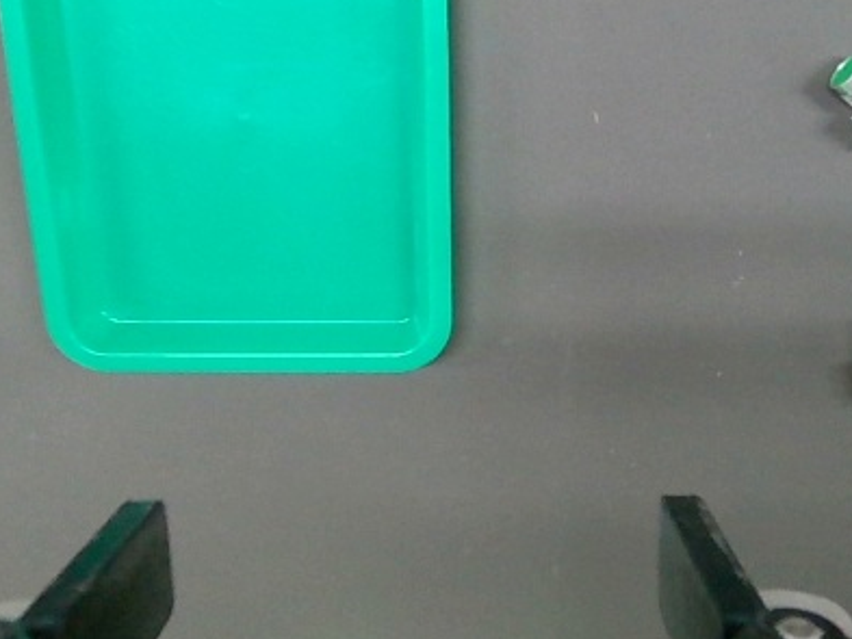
Need to know: does aligning with the green tray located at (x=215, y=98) require a leftward move of the jaws?
Options: No | Yes
Answer: Yes
Up-down offset from the TCP line to the green tray, per the wrist camera?
Options: up 11.7 cm | down 11.7 cm
Answer: up 11.7 cm
remaining end effector advance to the green tray?
Options: 80.7 cm | 37.7 cm | 172.6 cm | 369.1 cm
Answer: 37.7 cm
